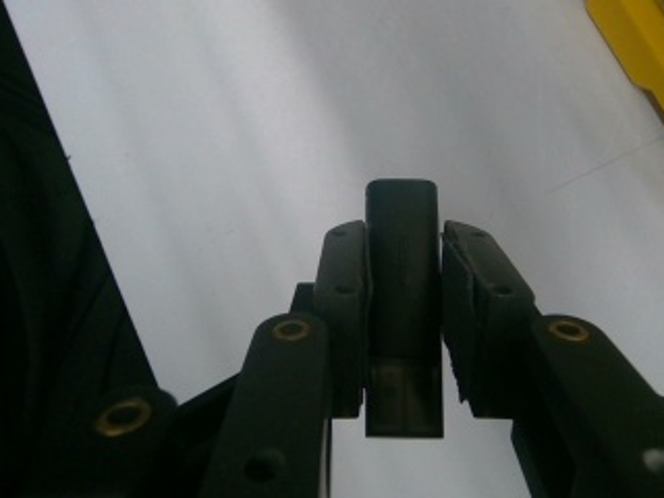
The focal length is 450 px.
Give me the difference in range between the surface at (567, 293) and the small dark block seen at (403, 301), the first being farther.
about 11.6 cm
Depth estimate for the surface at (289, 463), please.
about 4.9 cm
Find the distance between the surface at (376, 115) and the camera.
about 22.9 cm
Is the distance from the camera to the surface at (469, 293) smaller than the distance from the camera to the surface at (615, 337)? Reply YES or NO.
YES
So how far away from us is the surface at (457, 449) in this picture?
about 20.3 cm
